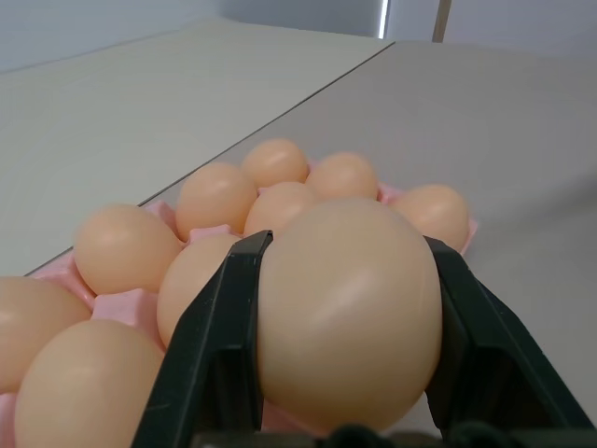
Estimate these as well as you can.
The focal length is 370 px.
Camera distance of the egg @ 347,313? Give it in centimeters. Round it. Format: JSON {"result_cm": 6}
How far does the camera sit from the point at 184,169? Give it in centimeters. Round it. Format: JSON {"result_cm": 27}
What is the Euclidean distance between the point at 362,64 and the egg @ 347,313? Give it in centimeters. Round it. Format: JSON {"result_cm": 51}
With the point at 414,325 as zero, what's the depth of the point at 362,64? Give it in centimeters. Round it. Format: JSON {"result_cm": 44}
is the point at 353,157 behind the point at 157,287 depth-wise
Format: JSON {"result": true}
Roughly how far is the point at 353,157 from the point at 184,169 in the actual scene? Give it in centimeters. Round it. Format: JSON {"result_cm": 14}
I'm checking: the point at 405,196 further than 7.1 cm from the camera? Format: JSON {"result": true}
